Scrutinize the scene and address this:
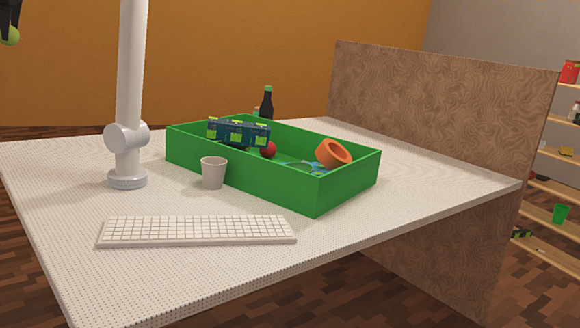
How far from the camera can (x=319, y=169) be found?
1.391m

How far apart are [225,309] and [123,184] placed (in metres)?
0.848

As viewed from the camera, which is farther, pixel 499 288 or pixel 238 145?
pixel 499 288

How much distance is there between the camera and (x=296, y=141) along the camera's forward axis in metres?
1.597

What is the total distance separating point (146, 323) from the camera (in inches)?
28.03

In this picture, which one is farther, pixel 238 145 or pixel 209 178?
pixel 238 145

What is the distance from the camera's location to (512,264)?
2421 millimetres

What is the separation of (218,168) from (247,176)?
0.088 metres

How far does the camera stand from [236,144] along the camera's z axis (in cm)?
139.8

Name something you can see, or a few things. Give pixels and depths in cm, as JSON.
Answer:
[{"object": "box", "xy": [238, 132], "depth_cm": 138.6}, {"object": "keyboard", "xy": [194, 231], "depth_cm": 97.2}, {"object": "cup", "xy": [213, 172], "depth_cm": 122.2}]

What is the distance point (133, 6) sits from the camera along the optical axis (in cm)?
103.4

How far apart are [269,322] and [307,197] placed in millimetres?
838

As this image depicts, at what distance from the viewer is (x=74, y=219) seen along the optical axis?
99.8cm

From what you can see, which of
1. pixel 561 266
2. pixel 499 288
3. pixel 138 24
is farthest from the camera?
pixel 561 266

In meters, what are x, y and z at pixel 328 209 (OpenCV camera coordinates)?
(0.108, 0.127, 1.192)

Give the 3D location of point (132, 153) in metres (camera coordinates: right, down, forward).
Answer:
(-0.436, -0.029, 1.177)

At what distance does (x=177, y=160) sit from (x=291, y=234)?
0.578m

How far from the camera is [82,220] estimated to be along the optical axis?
3.278 feet
